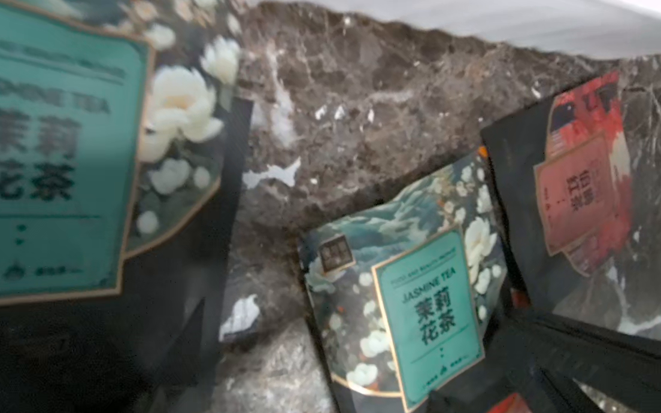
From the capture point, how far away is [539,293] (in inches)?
6.88

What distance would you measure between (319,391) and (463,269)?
0.203 ft

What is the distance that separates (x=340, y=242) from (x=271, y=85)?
0.047m

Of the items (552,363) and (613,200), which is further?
(613,200)

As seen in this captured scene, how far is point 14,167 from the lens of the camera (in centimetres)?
7.0

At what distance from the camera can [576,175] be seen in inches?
7.21

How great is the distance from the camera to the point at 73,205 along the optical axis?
0.076 m

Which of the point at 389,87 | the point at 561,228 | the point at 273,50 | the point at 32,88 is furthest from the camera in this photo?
the point at 561,228

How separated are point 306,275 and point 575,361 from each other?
8.0 cm

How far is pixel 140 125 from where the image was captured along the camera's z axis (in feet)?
0.264

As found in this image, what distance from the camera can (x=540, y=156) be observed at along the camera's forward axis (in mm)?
172

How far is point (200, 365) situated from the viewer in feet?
0.323

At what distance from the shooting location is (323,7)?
10.7 cm

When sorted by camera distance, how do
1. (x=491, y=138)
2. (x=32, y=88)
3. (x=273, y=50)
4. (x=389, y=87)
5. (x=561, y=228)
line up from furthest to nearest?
(x=561, y=228) → (x=491, y=138) → (x=389, y=87) → (x=273, y=50) → (x=32, y=88)

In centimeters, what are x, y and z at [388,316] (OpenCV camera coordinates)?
(1.8, 3.2, 12.9)

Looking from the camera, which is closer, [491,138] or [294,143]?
[294,143]

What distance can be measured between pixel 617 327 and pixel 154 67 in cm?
24.2

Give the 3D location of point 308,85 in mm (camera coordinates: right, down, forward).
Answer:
(-7, -34, 117)

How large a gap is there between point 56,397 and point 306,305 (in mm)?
65

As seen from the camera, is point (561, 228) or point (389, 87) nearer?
point (389, 87)

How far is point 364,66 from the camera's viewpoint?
0.417 feet

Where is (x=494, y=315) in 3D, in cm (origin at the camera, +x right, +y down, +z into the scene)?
(6.1, 3.8, 15.8)

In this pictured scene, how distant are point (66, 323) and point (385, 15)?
0.104m
